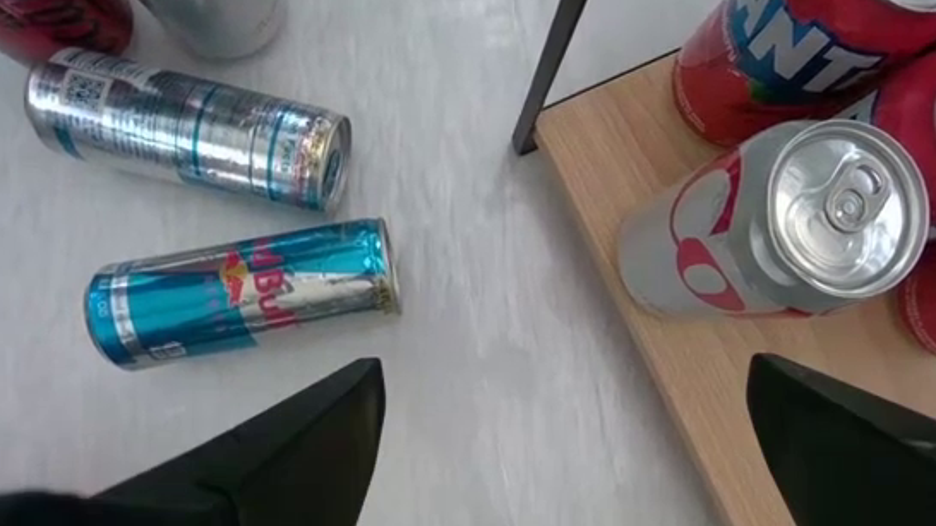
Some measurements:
From which side of the photo should a sideways-moving cover start so that the blue can located at (x=184, y=305) stays visible longer than the red can located at (x=782, y=50), right or left?
right

To keep a tool well away from the silver can located at (x=158, y=122), on which side of the red can located at (x=782, y=50) should it wait, left or right in the image?
right

Where, right or left, would the light wood board located at (x=623, y=148) be in a left-right mirrored copy of the picture?
left

If the gripper moves right in the camera's view, relative to the blue can located at (x=184, y=305) is it heading away from it or toward it?
away from it

